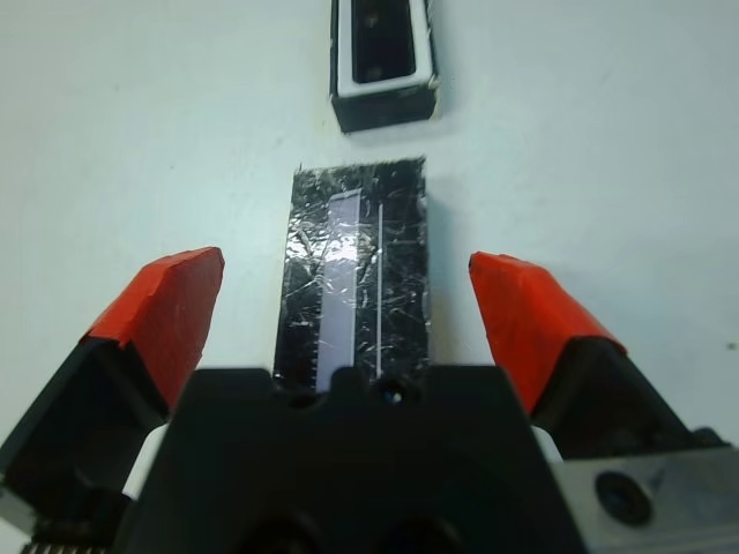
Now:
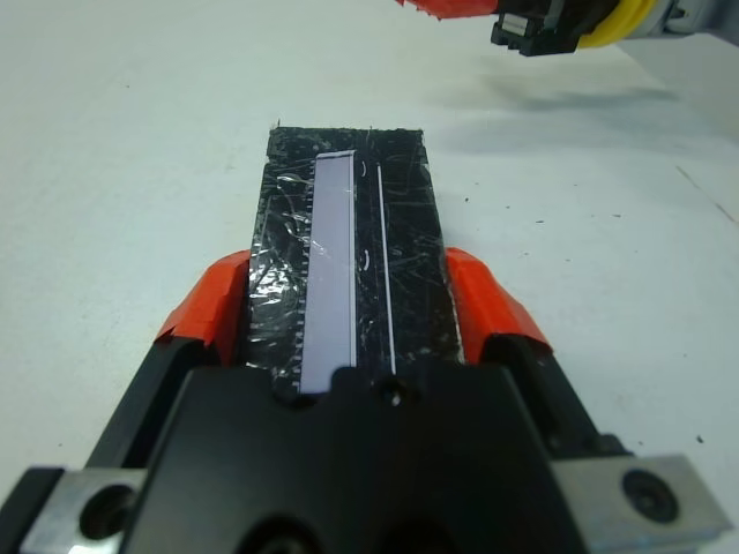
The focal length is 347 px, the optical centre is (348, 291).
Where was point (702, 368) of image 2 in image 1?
[622, 55]
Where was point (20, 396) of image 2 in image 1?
[220, 112]
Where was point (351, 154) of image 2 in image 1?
moved
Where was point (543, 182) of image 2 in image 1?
out of view
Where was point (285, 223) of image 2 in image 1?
moved
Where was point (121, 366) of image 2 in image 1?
[262, 94]
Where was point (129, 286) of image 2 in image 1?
[257, 57]
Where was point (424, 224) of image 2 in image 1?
moved
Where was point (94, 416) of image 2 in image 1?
[255, 114]
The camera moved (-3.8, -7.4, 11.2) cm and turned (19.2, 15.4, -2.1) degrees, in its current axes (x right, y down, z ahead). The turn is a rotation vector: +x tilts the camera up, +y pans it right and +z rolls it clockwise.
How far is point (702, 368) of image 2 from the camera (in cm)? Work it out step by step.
Match in image 1: (622, 55)
Lens distortion: too large to triangulate
Depth by eye: about 11.9 cm
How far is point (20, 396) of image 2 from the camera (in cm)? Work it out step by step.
Match in image 1: (220, 112)
Lens distortion: too large to triangulate
Depth by eye: about 10.2 cm
